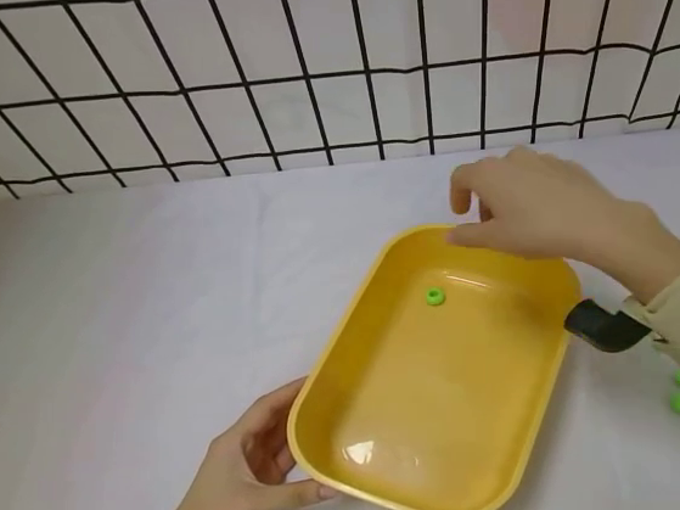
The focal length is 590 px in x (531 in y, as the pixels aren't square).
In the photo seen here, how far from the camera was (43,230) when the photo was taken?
2.080ft

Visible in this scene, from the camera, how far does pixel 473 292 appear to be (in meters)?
0.505

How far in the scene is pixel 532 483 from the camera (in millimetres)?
400

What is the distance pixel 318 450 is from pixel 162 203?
0.334m

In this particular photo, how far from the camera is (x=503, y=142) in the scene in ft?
1.968

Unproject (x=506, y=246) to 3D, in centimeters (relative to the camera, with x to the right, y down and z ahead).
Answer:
(9.5, -0.6, 33.1)

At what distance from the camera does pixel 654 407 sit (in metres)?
0.413

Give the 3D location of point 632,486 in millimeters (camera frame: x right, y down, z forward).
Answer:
(216, 191, 392)

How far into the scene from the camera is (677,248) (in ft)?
0.939

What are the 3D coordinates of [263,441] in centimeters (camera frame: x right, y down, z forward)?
(-5.5, 14.9, 42.7)

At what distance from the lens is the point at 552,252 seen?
0.988 feet

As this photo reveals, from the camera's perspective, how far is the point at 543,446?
0.414 meters

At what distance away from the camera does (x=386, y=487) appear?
0.409 metres
